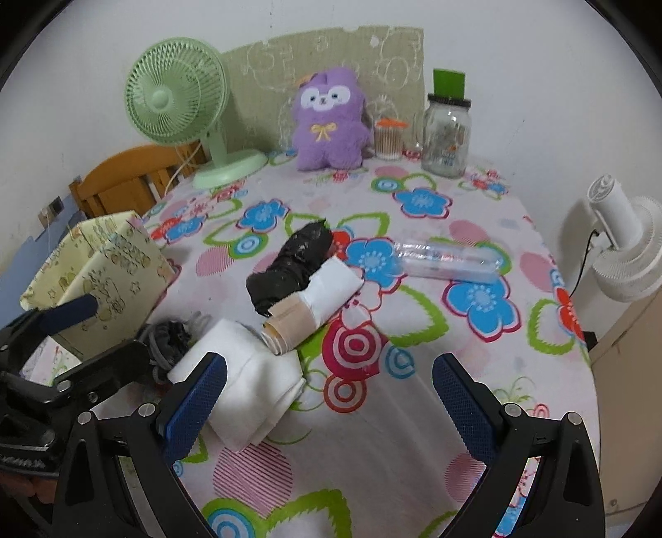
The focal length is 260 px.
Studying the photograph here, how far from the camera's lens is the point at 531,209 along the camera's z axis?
1.555ft

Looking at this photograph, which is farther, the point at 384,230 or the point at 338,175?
the point at 338,175

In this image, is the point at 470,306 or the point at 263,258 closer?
the point at 470,306

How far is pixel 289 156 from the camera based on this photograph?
50.3cm

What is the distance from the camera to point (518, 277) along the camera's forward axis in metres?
0.214

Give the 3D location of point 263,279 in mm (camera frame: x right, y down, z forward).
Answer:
(-53, -3, 204)

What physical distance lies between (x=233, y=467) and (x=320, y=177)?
40.9 cm

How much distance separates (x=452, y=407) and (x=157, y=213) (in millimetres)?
545

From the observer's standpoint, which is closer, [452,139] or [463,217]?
[463,217]

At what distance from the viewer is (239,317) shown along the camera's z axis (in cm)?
21.9

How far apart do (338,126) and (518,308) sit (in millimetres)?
375

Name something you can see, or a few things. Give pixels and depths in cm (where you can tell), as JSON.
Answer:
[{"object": "cotton swab pot", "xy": [389, 138], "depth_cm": 40.3}, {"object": "pouch", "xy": [173, 339], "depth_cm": 17.7}, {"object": "white cloth", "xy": [244, 380], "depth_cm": 15.2}, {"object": "clear plastic packet", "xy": [447, 258]}, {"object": "white fan", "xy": [624, 248]}]

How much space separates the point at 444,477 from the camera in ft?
0.371

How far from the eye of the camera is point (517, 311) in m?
0.189

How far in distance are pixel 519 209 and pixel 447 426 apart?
340 mm

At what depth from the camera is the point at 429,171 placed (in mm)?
385

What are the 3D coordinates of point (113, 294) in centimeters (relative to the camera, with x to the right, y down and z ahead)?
(-20.9, 1.1, 18.2)

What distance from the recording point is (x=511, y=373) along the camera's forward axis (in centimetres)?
15.2
